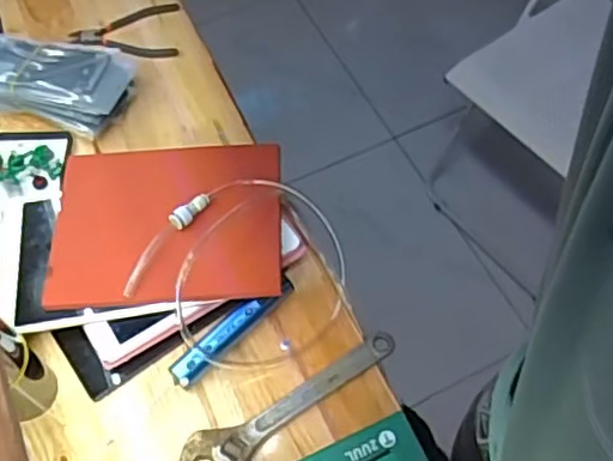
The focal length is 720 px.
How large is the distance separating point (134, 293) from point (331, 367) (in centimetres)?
21.2

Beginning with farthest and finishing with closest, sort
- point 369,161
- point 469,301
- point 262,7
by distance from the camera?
point 262,7
point 369,161
point 469,301

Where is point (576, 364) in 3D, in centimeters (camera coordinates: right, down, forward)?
(11.6, 5.7, 30.8)

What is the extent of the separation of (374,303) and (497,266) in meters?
0.27

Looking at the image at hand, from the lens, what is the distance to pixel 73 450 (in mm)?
704

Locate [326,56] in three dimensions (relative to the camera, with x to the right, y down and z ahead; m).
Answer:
(0.056, -0.490, 2.024)

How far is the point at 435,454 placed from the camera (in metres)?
1.18

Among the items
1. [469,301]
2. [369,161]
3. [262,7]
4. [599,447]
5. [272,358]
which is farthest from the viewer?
[262,7]

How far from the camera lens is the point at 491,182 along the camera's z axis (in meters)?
1.54

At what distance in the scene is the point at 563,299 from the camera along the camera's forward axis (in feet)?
1.01

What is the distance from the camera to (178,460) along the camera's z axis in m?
0.68

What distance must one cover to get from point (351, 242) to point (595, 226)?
126.8 centimetres

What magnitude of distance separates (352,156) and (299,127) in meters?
0.15

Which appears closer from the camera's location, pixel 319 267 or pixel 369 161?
pixel 319 267

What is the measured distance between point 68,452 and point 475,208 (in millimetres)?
1062

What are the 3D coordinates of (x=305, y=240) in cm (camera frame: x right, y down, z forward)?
(-0.1, 1.0, 78.1)

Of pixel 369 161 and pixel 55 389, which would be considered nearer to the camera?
pixel 55 389

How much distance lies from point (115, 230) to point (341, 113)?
1051mm

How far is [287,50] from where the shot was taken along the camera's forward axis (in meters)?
2.02

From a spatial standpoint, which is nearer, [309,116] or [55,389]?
[55,389]

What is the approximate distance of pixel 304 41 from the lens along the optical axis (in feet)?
6.51

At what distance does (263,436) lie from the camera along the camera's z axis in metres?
0.69

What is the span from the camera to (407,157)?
1613 millimetres
